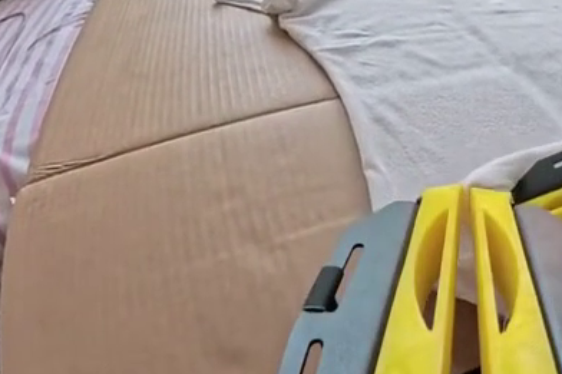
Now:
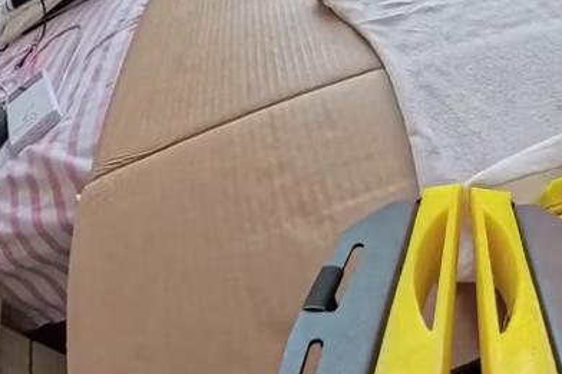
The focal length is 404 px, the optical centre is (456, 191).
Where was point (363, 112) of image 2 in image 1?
[317, 141]
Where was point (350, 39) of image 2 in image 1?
[305, 65]
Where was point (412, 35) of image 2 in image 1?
[367, 67]
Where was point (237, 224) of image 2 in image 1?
[184, 246]
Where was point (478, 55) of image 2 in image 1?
[430, 95]
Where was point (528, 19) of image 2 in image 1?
[479, 64]
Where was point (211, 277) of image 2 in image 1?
[156, 299]
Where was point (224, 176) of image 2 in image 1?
[171, 195]
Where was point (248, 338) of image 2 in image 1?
[197, 366]
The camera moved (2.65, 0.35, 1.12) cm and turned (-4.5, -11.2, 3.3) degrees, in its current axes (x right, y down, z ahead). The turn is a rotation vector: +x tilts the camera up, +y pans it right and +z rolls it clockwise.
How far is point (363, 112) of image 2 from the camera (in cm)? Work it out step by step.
In image 1: (317, 141)
Lens distortion: too large to triangulate
Estimated depth ≈ 37.8 cm
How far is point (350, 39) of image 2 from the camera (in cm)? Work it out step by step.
In image 1: (305, 65)
Lens distortion: too large to triangulate
Estimated depth ≈ 45.0 cm
